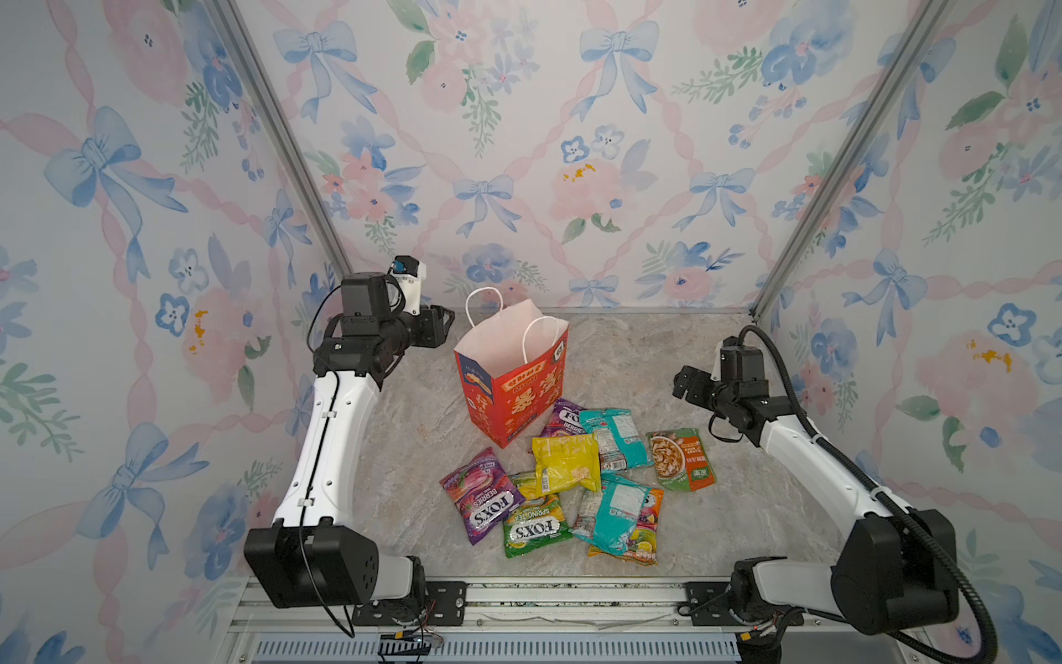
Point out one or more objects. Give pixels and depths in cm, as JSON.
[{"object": "yellow snack packet", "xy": [562, 462], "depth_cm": 87.2}, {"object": "green orange soup packet", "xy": [678, 458], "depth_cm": 93.3}, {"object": "green Fox's spring tea bag", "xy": [535, 523], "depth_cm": 82.4}]
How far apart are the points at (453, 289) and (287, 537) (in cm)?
88.6
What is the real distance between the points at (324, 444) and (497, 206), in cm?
74.7
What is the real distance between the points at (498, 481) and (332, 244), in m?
0.724
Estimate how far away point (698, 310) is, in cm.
126.4
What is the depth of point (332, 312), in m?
1.102
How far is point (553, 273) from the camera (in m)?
1.169
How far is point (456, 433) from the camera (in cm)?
97.7
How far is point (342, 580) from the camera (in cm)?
40.7
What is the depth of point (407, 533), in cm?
83.6
